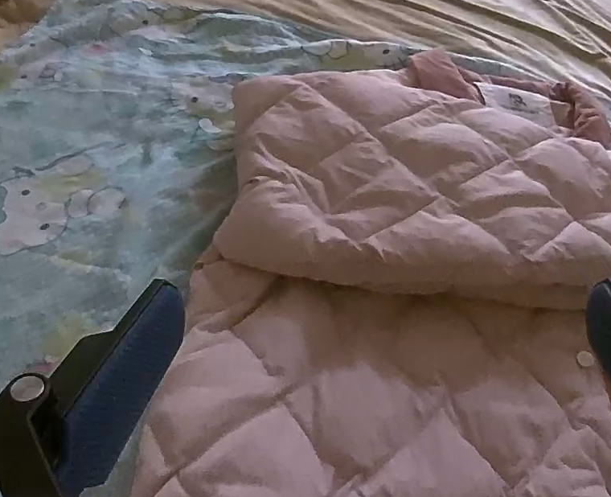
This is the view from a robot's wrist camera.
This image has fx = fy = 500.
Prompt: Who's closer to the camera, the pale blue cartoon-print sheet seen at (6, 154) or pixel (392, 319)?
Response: pixel (392, 319)

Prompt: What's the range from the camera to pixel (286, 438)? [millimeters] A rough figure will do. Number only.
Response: 246

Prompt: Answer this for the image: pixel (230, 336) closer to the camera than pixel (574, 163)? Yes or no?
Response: Yes

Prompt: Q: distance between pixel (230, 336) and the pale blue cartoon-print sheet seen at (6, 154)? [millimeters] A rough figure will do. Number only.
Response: 274

